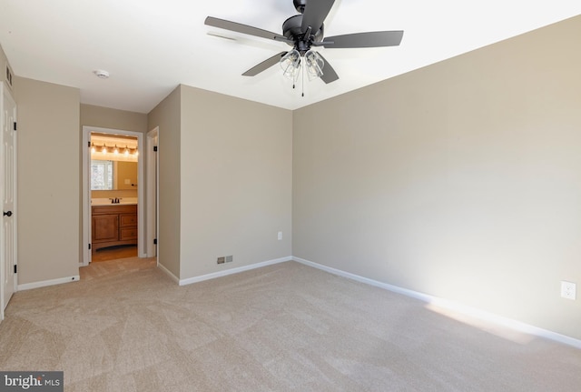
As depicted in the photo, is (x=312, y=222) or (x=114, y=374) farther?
(x=312, y=222)

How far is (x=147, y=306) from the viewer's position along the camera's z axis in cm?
276

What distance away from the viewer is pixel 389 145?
10.7 feet

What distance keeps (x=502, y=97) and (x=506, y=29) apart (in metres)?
0.54

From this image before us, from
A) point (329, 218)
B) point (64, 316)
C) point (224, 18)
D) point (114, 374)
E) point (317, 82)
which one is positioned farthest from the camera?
point (329, 218)

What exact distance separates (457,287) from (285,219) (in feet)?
8.39

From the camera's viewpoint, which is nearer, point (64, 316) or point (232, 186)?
point (64, 316)

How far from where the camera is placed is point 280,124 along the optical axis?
4.42 m

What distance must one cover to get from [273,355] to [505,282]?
2.12 m

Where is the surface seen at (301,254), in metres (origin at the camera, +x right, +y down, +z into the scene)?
(0.18, 0.94, 4.42)

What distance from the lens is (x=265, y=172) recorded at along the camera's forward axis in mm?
4258

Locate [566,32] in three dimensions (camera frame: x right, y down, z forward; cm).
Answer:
(214, -127, 212)

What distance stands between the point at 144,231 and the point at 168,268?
1.35m

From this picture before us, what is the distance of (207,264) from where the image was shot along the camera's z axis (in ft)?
11.9

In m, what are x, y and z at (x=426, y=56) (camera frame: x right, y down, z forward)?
(1.34, -1.37, 2.70)

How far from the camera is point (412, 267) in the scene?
3.06 m

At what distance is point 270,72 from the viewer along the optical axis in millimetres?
3037

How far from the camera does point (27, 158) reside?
3.22 metres

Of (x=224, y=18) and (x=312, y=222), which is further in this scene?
(x=312, y=222)

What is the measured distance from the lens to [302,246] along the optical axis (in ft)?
14.5

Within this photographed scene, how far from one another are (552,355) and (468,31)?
258 cm

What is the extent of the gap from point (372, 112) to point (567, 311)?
8.50ft

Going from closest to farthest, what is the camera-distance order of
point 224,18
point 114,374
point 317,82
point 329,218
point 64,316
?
point 114,374 → point 224,18 → point 64,316 → point 317,82 → point 329,218
